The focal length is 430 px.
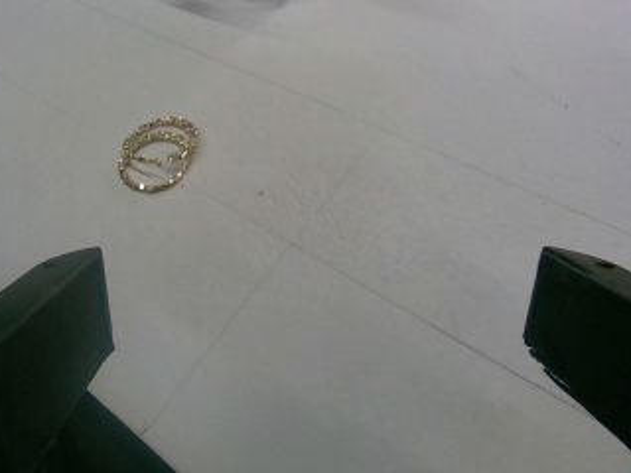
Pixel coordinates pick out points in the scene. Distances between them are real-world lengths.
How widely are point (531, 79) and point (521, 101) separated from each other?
0.021 m

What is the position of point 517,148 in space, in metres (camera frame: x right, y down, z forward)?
(0.112, -0.049, 0.248)

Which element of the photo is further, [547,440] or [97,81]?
[97,81]

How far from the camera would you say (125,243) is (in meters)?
0.218

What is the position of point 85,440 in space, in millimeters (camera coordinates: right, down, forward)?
(-93, 83, 166)

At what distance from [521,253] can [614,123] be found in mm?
111

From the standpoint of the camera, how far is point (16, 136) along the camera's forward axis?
254 mm

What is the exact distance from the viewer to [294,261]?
21.3 cm

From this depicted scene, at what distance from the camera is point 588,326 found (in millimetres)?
81

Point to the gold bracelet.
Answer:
(158, 154)

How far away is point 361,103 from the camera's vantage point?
0.267 metres

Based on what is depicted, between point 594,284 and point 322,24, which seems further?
point 322,24

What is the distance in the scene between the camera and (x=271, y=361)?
0.618 feet

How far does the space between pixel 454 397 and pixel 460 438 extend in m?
0.016

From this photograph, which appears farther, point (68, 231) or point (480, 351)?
point (68, 231)

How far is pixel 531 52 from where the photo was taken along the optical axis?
0.955 ft

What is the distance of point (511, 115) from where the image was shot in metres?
0.262

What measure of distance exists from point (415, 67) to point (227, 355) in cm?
21.4
